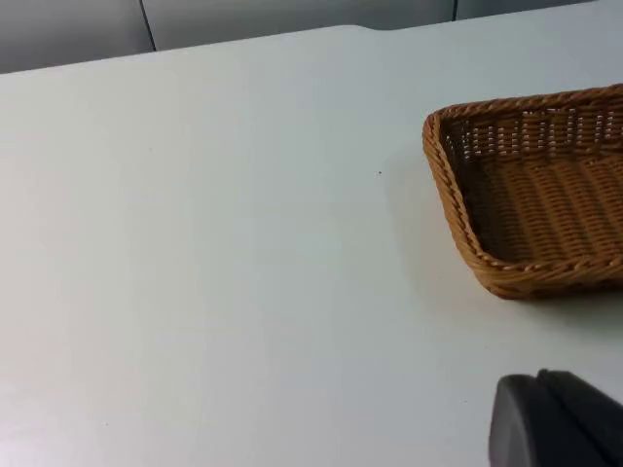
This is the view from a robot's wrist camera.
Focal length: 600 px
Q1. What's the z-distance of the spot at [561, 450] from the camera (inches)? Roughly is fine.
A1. 3

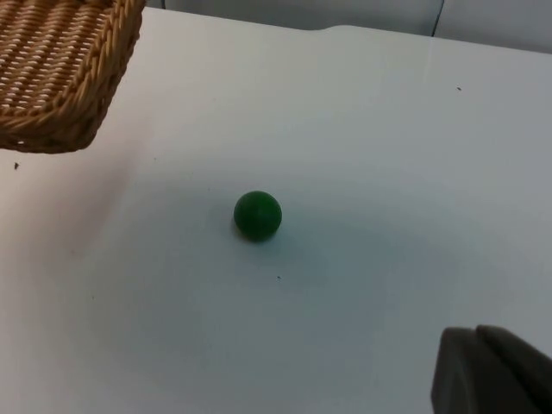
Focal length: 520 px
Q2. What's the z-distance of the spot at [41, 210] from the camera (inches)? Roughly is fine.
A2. 20

